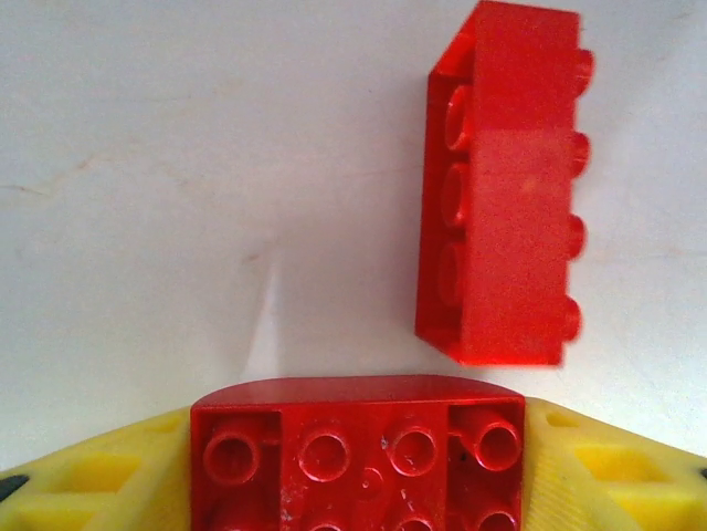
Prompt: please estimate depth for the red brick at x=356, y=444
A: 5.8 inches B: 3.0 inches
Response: B: 3.0 inches

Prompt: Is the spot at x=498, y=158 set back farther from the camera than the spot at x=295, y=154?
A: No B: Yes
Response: A: No

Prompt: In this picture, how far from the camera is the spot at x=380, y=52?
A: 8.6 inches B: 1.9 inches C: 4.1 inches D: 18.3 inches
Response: C: 4.1 inches

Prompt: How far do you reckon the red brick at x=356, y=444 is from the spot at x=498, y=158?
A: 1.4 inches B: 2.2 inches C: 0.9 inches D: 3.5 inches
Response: B: 2.2 inches

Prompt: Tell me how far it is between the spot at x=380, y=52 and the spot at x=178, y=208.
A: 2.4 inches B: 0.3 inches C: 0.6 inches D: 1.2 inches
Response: A: 2.4 inches

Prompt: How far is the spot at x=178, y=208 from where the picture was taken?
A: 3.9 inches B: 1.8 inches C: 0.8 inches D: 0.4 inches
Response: A: 3.9 inches

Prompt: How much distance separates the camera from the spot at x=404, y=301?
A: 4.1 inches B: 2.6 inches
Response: A: 4.1 inches

